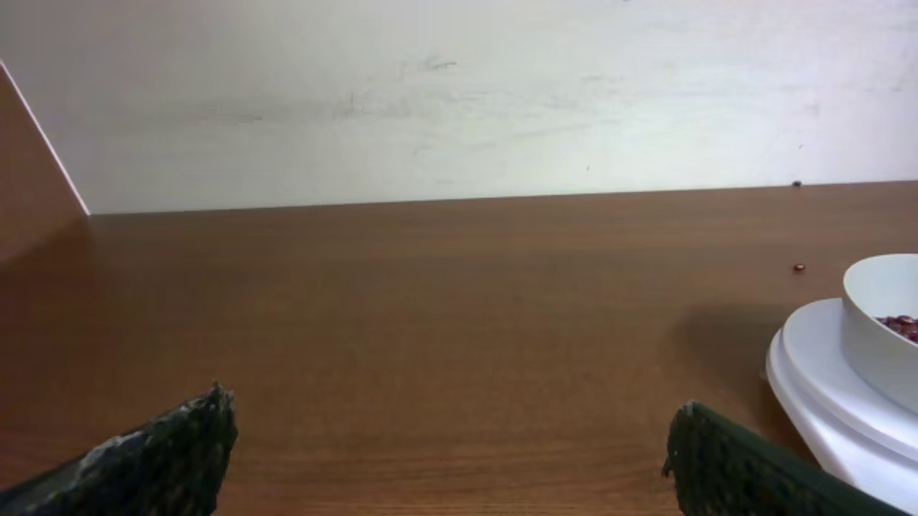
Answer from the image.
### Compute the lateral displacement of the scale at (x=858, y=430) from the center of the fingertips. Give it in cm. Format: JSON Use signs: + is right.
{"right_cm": 21.5}

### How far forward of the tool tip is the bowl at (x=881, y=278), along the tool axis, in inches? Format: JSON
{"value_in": 7.4}

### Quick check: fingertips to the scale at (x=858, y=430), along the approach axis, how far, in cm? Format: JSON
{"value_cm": 11.2}

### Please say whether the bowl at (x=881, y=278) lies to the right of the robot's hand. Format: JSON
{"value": true}

